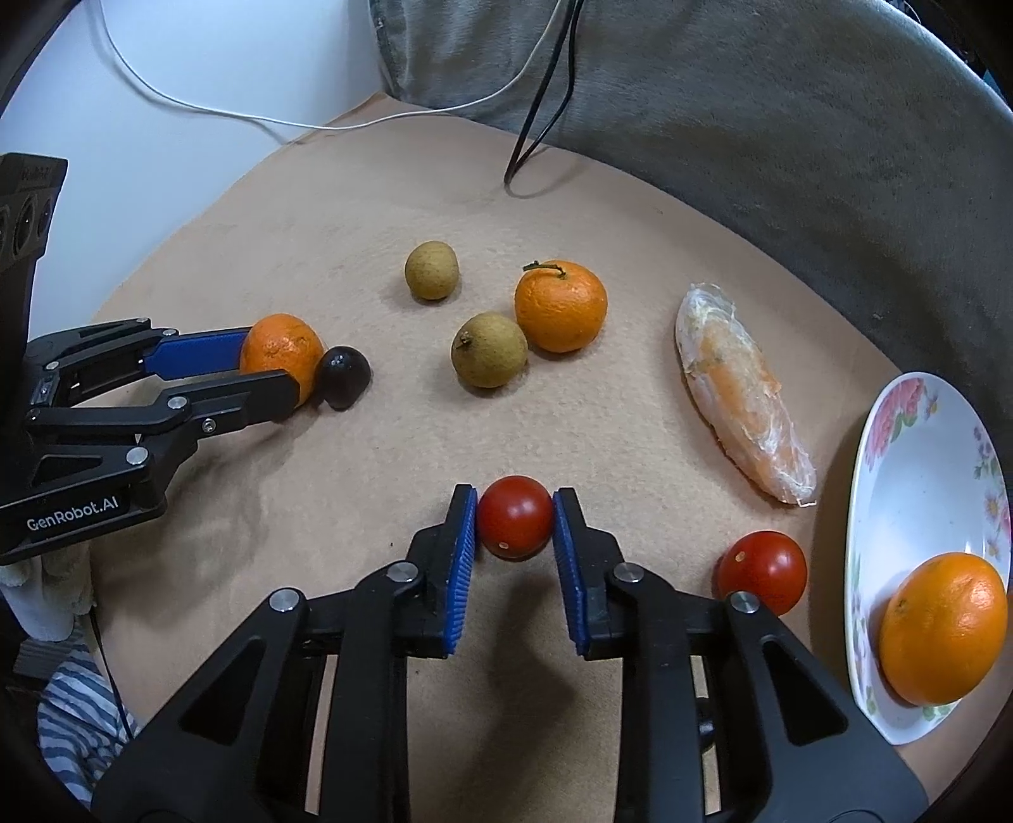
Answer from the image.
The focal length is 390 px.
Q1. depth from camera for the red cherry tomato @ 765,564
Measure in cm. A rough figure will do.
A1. 9 cm.

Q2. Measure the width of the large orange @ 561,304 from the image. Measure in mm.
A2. 34 mm.

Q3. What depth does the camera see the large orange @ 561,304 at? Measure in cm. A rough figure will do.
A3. 13 cm.

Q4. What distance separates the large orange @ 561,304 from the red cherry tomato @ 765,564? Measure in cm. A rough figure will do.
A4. 11 cm.

